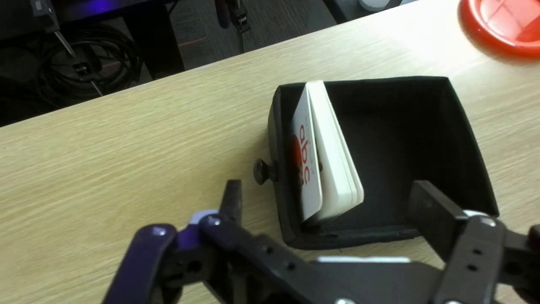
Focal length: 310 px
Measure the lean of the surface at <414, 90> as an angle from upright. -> 1°.
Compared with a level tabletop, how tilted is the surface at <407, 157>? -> 2°.
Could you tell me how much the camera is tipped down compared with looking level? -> 68°.
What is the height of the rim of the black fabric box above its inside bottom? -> 2.3 in.
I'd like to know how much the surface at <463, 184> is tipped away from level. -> 81°.
